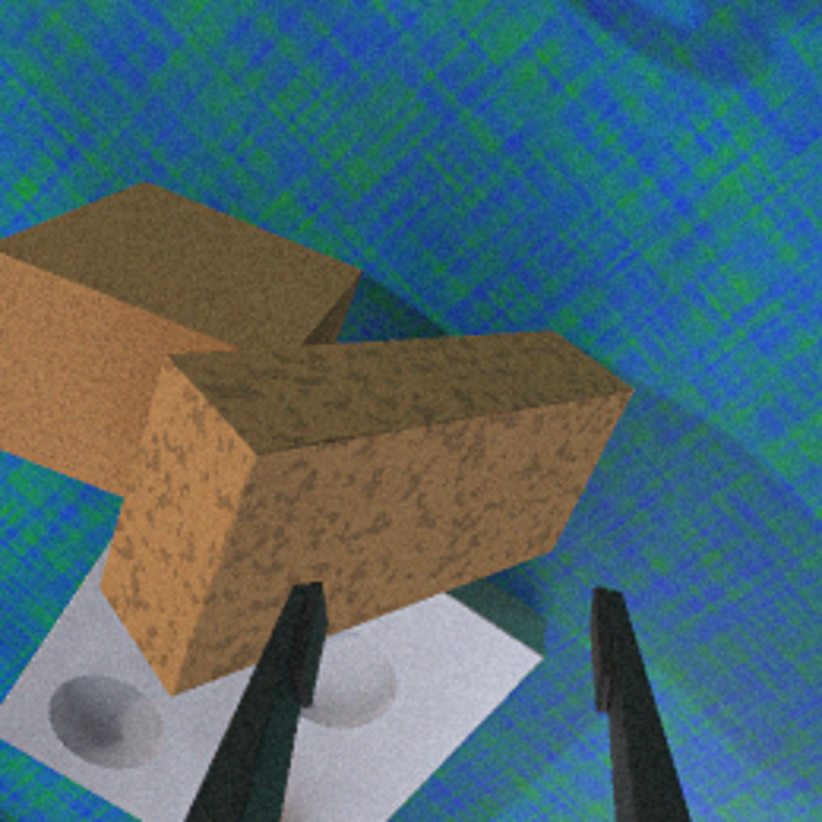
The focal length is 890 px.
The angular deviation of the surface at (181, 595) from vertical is 52°.
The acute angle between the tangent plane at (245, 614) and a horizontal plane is 52°.
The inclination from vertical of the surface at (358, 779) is 90°.
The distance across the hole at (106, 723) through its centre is 4 cm.
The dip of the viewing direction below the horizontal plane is 63°.
